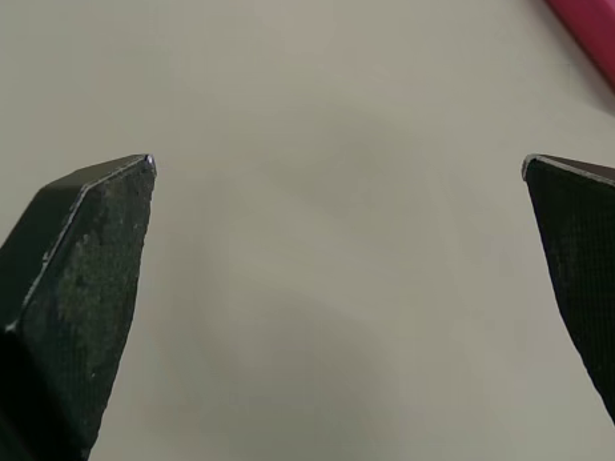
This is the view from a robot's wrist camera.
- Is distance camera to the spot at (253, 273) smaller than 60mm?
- Nope.
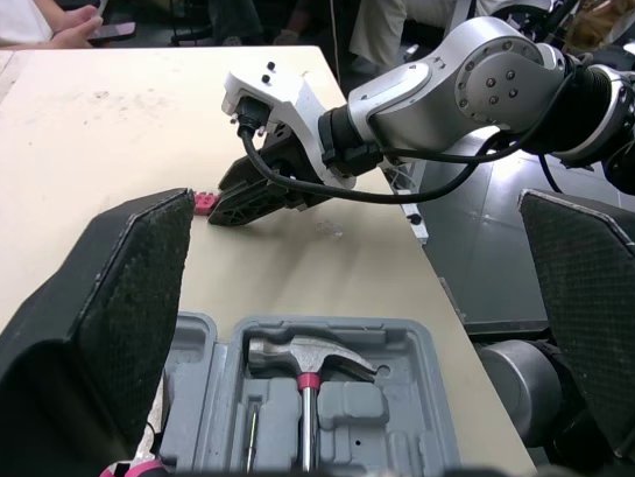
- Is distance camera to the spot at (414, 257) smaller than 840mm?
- Yep.
